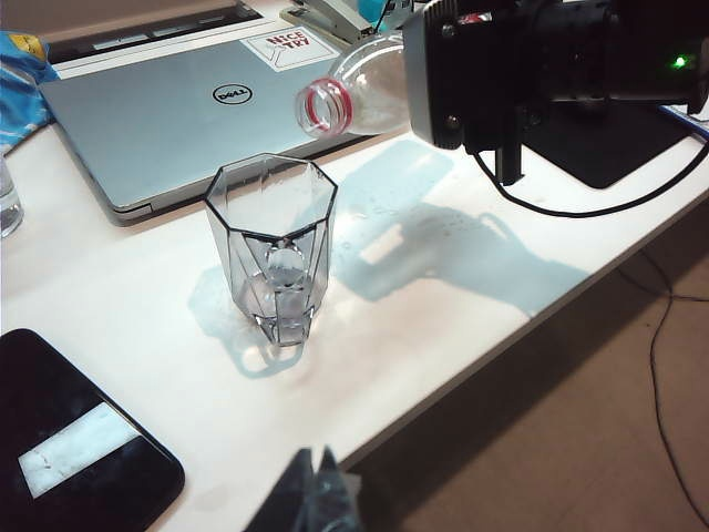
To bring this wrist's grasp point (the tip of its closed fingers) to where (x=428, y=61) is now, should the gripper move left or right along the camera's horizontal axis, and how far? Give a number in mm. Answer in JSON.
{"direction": "right", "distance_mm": 44}

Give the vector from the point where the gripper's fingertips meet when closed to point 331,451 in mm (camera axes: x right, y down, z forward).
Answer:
(-10, 75, 213)

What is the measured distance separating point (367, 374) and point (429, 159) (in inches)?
10.19

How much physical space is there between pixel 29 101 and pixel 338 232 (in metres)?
0.34

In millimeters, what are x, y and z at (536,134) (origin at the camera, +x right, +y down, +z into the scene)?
(190, -146, 556)

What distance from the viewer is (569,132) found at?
56.3 centimetres

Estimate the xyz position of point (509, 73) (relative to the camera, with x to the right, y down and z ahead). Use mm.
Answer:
(83, -111, 290)

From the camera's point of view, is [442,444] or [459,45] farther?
[442,444]

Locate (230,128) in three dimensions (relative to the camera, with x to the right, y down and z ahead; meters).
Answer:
(-0.128, -0.134, 0.486)

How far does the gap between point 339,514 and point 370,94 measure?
0.872 feet

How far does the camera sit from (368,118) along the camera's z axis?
31.0 cm

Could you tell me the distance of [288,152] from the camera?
475 mm

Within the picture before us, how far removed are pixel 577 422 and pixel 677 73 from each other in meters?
1.10

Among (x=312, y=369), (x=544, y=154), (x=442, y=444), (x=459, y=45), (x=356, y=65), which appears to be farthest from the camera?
(x=442, y=444)

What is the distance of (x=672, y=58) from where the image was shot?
249mm

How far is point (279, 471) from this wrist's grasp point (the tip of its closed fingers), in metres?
0.22

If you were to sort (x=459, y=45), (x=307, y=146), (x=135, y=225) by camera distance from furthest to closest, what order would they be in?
(x=307, y=146) > (x=135, y=225) > (x=459, y=45)

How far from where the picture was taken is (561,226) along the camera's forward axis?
0.46 m

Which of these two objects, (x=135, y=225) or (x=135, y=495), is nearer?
(x=135, y=495)

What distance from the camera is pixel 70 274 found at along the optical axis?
38.1 cm

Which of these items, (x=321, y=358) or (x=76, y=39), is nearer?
(x=321, y=358)

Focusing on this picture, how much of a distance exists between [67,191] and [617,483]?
117.7cm

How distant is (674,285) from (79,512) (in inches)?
65.30

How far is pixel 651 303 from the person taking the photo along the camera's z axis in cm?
146.3

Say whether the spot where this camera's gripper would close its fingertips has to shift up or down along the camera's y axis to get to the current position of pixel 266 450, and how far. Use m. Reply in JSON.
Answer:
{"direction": "down", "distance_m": 0.073}

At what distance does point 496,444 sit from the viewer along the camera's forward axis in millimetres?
1138

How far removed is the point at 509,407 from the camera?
1202 mm
